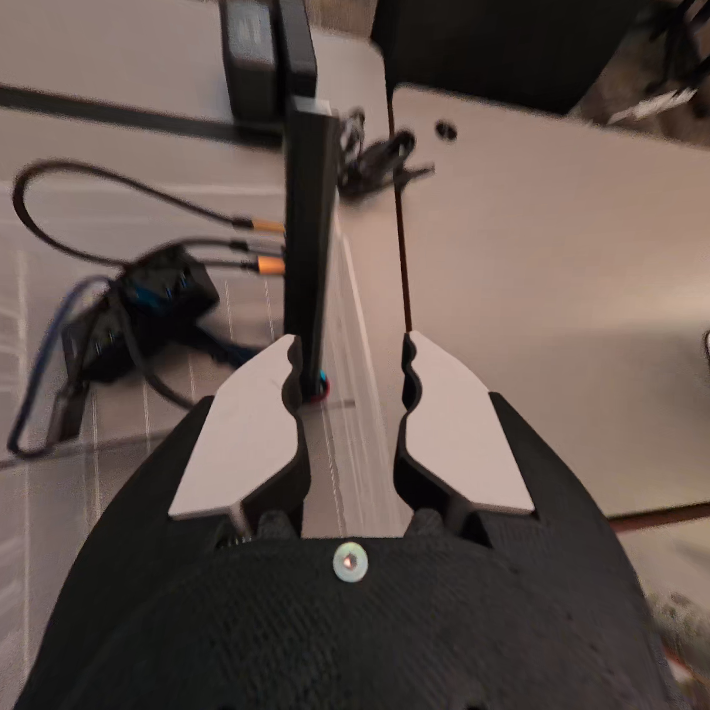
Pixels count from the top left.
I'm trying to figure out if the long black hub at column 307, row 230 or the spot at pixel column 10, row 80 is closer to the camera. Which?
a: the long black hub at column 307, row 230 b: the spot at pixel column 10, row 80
a
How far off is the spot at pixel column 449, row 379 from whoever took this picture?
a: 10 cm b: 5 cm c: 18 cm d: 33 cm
a
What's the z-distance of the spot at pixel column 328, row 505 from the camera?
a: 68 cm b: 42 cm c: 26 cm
c
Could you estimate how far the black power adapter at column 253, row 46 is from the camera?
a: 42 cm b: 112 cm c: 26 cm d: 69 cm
c
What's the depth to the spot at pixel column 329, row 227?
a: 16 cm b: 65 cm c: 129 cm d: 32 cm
a
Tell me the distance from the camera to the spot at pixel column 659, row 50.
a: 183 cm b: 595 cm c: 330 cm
a
